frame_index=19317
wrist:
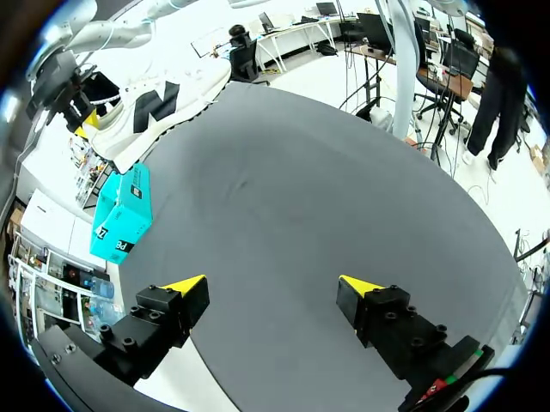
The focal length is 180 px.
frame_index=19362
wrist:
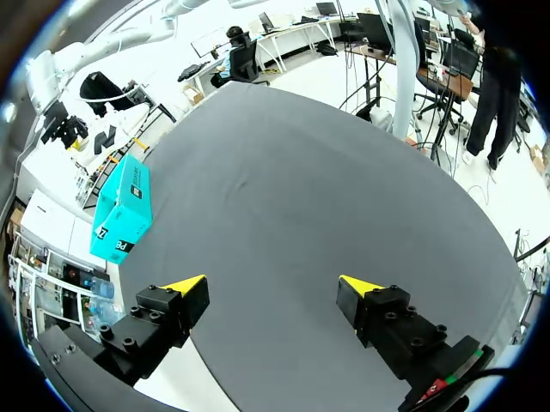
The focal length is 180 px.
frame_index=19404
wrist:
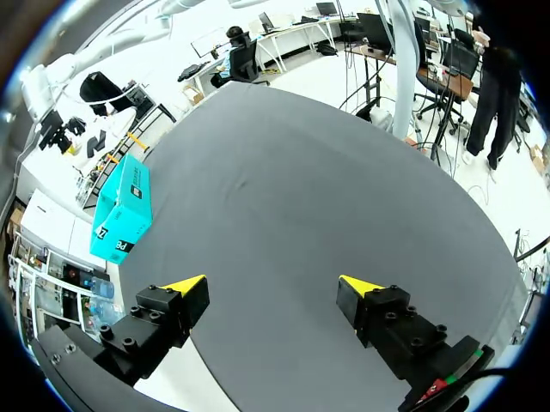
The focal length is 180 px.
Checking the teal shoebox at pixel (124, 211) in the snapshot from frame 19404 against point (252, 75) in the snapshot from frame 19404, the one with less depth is the teal shoebox at pixel (124, 211) in the snapshot from frame 19404.
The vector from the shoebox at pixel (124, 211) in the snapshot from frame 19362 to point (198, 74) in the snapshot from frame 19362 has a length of 2.494 m.
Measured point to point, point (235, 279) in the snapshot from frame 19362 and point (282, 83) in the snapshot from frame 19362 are 2.765 m apart.
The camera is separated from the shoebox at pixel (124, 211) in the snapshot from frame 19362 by 0.430 m.
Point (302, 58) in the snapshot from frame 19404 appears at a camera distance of 2.593 m.
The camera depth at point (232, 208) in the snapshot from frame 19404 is 0.417 m.
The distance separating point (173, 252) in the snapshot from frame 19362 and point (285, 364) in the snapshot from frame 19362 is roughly 0.388 m.
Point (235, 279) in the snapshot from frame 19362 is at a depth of 0.337 m.
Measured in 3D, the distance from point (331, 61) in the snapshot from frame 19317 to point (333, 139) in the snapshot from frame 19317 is 3.109 m.
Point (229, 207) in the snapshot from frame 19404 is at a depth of 0.422 m.
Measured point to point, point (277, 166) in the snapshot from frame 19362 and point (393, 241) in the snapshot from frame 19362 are 0.303 m apart.
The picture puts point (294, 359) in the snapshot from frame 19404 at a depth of 0.230 m.
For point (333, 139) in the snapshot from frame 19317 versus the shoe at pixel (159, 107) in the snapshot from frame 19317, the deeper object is point (333, 139) in the snapshot from frame 19317.
